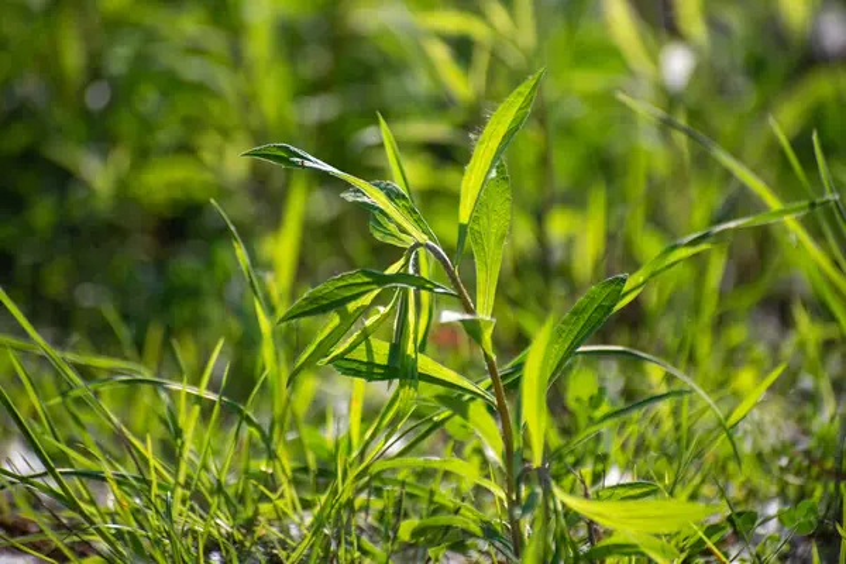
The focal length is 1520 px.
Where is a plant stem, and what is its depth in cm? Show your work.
Location: (498, 395)
Edges: (433, 243), (518, 556)
Size in pixels = √((518 − 433)² + (556 − 243)²) = 324 px
True size ≈ 11.8 cm
Depth = focal length × true size ÷ size in pixels = 1520 × 11.8 ÷ 324 = 55.4 cm
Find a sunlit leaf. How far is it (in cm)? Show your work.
Location: (494, 148)
Edges: (457, 254), (539, 71)
Size in pixels = √((539 − 457)² + (254 − 71)²) = 201 px
True size ≈ 7.4 cm
Depth = focal length × true size ÷ size in pixels = 1520 × 7.4 ÷ 201 = 56.0 cm
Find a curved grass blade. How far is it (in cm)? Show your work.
Location: (709, 243)
Edges: (616, 308), (831, 198)
Size in pixels = √((831 − 616)² + (308 − 198)²) = 242 px
True size ≈ 9.3 cm
Depth = focal length × true size ÷ size in pixels = 1520 × 9.3 ÷ 242 = 58.4 cm
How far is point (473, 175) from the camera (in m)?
0.56
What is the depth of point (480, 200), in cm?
56.7
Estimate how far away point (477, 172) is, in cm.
56.1
